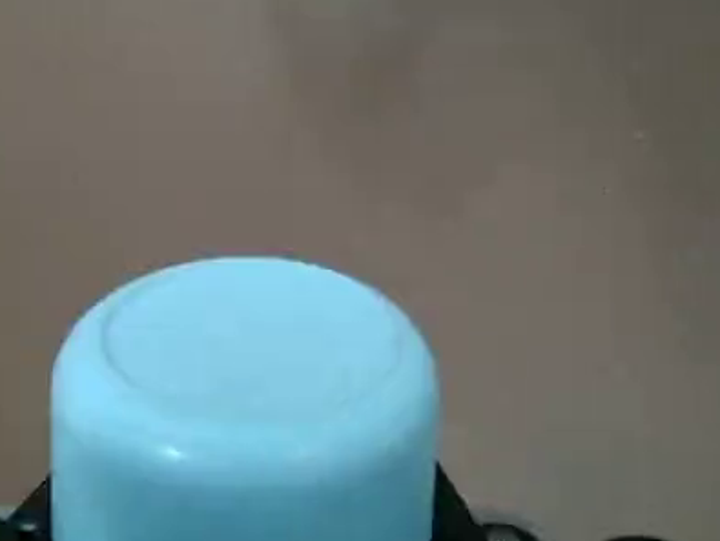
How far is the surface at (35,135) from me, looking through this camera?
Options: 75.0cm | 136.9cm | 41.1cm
41.1cm
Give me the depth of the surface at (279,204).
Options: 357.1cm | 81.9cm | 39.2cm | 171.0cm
39.2cm
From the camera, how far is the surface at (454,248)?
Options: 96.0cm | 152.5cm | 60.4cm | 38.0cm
38.0cm
